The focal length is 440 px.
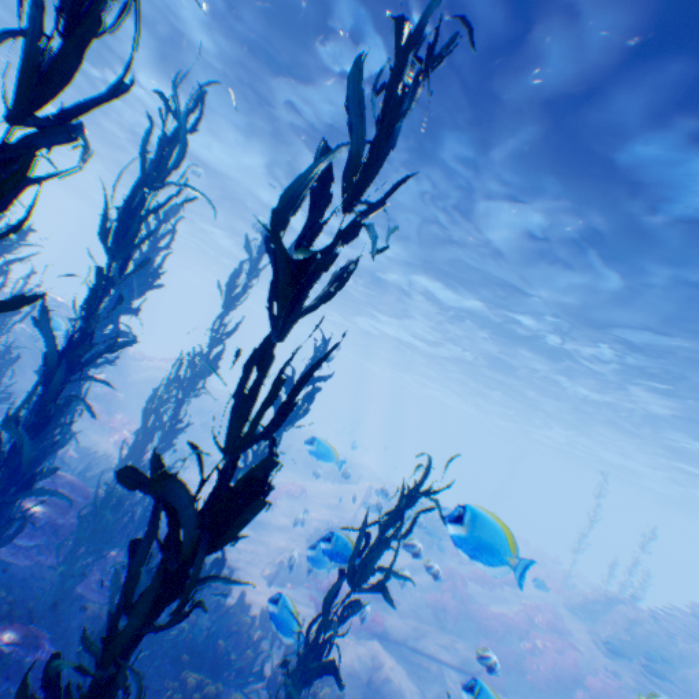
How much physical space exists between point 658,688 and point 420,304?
18.3 metres

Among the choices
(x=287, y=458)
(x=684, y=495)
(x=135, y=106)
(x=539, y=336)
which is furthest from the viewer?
(x=684, y=495)

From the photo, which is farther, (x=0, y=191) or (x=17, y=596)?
(x=17, y=596)

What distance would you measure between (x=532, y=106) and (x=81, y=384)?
10.2m

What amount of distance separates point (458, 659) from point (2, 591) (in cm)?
1223

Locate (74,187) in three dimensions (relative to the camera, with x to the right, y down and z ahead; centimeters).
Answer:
(-2831, -1679, 4417)

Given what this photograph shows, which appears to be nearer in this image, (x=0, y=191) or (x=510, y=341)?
(x=0, y=191)

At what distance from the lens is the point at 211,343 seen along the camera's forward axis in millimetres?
9263

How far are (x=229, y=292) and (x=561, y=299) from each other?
11918 mm

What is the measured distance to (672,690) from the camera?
15844mm

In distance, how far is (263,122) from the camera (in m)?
13.8

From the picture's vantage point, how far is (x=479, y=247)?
1485cm

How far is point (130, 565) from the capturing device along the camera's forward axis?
2.95 meters

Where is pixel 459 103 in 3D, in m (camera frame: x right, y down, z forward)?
(2.32, -5.23, 9.18)

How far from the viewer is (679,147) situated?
25.5ft

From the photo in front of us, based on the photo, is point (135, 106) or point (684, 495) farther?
point (684, 495)

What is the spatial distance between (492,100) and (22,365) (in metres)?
17.2

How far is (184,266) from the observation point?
64.3m

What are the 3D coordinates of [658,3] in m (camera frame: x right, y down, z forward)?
(4.16, -4.68, 5.86)

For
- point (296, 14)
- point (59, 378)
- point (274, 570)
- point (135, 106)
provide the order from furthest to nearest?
point (135, 106) > point (274, 570) > point (296, 14) > point (59, 378)

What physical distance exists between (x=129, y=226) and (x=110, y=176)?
32423 millimetres

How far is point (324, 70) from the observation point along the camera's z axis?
10.2 metres

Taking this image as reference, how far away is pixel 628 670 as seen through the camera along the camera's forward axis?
17.4 metres
